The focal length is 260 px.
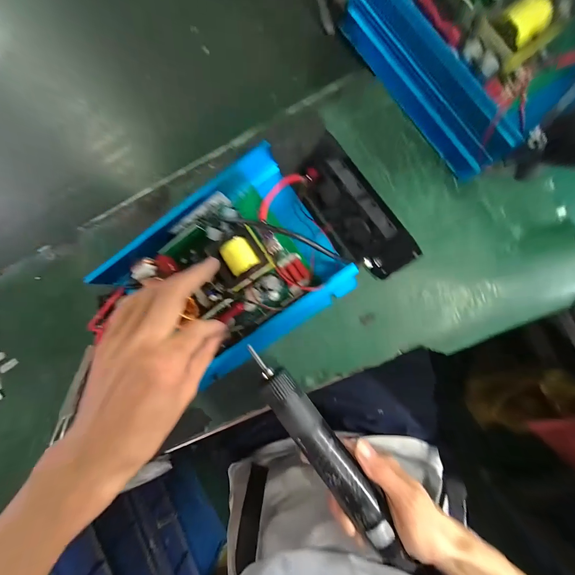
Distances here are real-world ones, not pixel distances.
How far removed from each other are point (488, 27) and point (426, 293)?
0.224 metres

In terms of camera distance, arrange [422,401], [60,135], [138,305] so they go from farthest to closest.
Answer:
[60,135] → [422,401] → [138,305]

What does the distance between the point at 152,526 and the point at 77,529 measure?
769 mm

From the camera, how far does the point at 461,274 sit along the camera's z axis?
254 millimetres

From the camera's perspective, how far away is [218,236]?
24.4 cm

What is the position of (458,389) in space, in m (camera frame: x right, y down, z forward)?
(0.603, 0.358, 0.902)

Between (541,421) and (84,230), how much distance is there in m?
1.140

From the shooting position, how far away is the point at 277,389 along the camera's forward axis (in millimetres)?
245

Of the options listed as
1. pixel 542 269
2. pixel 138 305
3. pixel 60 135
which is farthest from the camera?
pixel 60 135

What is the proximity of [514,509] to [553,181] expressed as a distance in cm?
96.8

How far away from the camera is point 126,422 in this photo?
0.165 meters

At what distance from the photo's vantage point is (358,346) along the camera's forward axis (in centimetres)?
27.0

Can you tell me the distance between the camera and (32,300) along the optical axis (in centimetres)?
32.3

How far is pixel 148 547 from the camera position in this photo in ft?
2.192

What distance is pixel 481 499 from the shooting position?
789 millimetres

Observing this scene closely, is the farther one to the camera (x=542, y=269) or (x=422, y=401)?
(x=422, y=401)

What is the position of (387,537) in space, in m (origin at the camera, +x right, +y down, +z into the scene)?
(0.089, 0.222, 0.227)

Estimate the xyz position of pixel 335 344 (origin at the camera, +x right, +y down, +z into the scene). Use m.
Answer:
(0.051, 0.061, 0.273)

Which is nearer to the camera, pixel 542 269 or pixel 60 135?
pixel 542 269

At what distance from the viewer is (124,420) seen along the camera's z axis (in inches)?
6.49

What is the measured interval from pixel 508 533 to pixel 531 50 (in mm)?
1110

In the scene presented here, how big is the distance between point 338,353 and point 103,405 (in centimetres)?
20.3

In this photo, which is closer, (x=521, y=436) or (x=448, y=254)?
(x=448, y=254)
